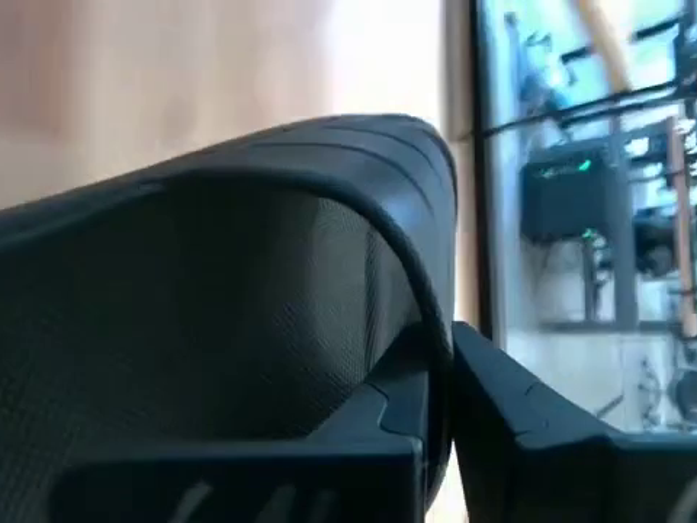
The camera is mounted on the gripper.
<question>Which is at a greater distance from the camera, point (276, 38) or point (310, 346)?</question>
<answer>point (276, 38)</answer>
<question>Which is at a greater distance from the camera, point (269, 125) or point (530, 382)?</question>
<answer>point (269, 125)</answer>
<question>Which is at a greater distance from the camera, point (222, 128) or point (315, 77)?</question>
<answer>point (315, 77)</answer>
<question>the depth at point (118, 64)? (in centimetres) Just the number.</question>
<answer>19.2</answer>
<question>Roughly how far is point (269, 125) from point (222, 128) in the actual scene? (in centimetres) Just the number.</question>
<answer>2.8</answer>
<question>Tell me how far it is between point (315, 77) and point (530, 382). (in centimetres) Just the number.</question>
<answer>24.3</answer>
